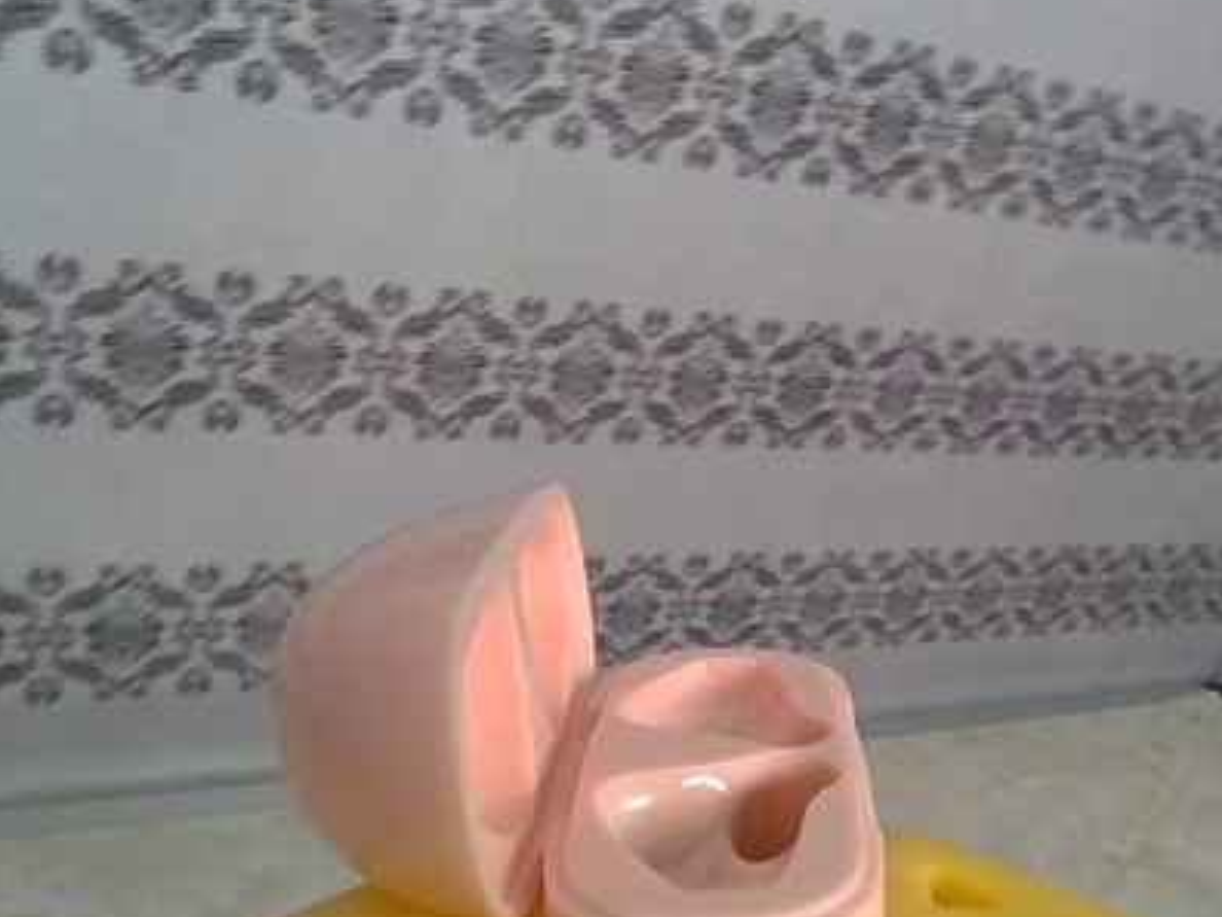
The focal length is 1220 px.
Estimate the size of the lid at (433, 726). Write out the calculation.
True size ≈ 2.5 cm
Opposite edges: (433, 520), (433, 906)
Apparent size = 906 - 520 = 386 px
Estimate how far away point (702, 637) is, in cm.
66.1
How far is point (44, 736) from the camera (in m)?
0.519
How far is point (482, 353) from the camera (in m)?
0.519
